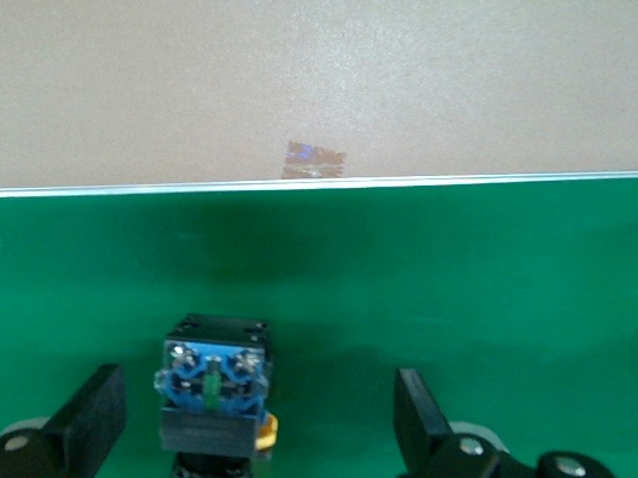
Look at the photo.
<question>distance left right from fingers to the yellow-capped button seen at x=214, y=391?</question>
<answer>left: 15 millimeters</answer>
